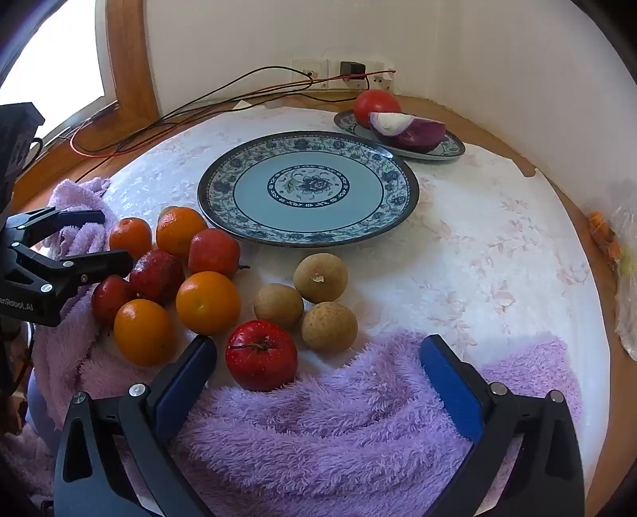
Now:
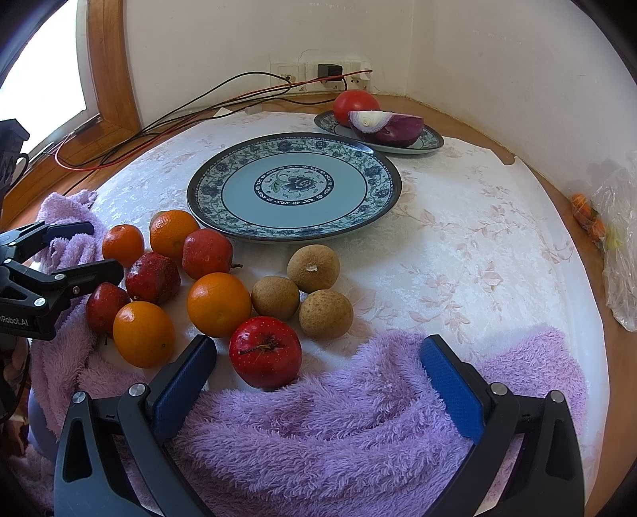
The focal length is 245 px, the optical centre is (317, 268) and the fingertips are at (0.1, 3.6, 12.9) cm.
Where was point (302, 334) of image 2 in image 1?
[303, 345]
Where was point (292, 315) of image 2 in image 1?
[293, 325]
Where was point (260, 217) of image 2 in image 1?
[271, 218]
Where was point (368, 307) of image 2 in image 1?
[373, 321]
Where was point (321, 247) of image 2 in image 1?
[329, 257]
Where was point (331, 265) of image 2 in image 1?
[338, 277]
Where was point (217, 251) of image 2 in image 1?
[225, 252]
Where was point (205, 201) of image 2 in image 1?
[216, 198]
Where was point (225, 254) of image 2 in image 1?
[233, 256]
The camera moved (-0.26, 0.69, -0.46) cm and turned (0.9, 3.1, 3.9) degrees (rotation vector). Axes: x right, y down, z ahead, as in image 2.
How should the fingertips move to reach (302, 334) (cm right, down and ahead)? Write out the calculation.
Match in image 1: (303, 345)
Lens distortion: small
With the camera's turn undone = (303, 345) rotated by (-0.9, -3.1, -3.9) degrees = (295, 351)
Shift in y = 351 - 334 = 17 px
Pixels from centre = 351 - 268 = 83 px
Depth = (focal length * move down - pixels from centre * move ahead) / shift = (245 * 0.69 - 83 * (-0.46)) / 17 = (169.05 - (-38.18)) / 17 = 207.23 / 17 = 12.2 cm
Right of the camera = (x - centre x) * depth / focal length = (302 - 317) * 12.2 / 245 = -0.7 cm
Down from the camera = (y - centre y) * depth / focal length = (334 - 268) * 12.2 / 245 = 3.3 cm
From the fingertips = (right, down, depth) - fingertips = (-0.7, 3.3, 12.2) - (0.1, 3.6, 12.9) = (-0.8, -0.3, -0.7) cm
Between the fingers? yes
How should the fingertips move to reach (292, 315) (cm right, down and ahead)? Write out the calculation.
Match in image 1: (293, 325)
Lens distortion: small
With the camera's turn undone = (293, 325) rotated by (-0.9, -3.1, -3.9) degrees = (284, 331)
Shift in y = 331 - 315 = 16 px
Pixels from centre = 331 - 268 = 63 px
Depth = (focal length * move down - pixels from centre * move ahead) / shift = (245 * 0.69 - 63 * (-0.46)) / 16 = (169.05 - (-28.98)) / 16 = 198.03 / 16 = 12.4 cm
Right of the camera = (x - centre x) * depth / focal length = (292 - 317) * 12.4 / 245 = -1.3 cm
Down from the camera = (y - centre y) * depth / focal length = (315 - 268) * 12.4 / 245 = 2.4 cm
From the fingertips = (right, down, depth) - fingertips = (-1.3, 2.4, 12.4) - (0.1, 3.6, 12.9) = (-1.4, -1.2, -0.5) cm
Between the fingers? maybe
